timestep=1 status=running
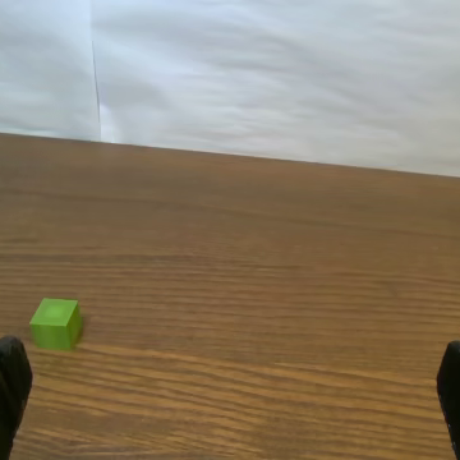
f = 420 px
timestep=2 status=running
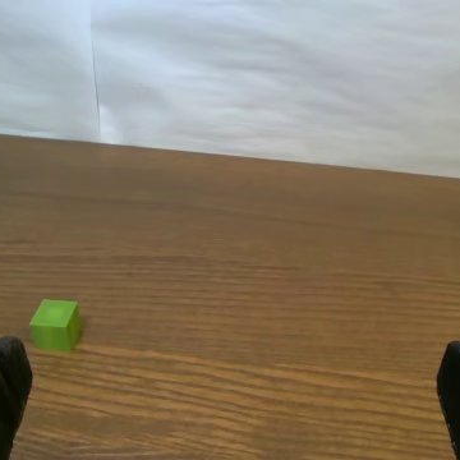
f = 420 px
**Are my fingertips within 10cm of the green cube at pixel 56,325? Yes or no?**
no

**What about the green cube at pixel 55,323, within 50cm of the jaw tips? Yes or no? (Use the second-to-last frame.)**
yes

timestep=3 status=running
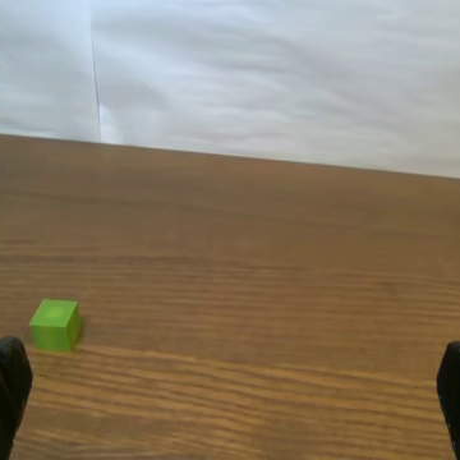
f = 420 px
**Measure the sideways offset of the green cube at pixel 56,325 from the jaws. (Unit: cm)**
12.7cm to the left

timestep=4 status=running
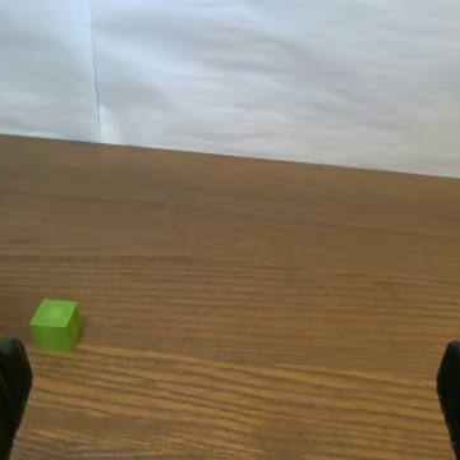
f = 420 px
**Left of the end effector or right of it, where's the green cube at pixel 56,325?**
left

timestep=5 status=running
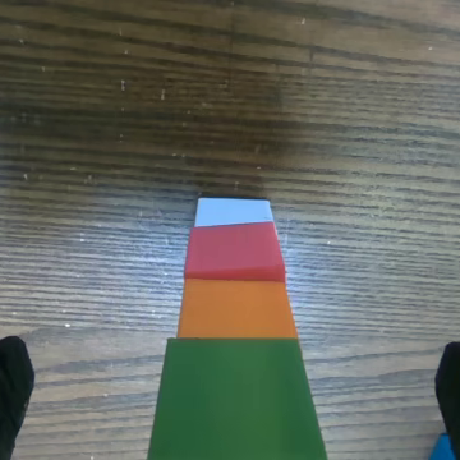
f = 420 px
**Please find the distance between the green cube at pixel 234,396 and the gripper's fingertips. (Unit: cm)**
approx. 2.5cm

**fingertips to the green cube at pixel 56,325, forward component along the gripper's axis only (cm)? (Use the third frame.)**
approx. 15.4cm

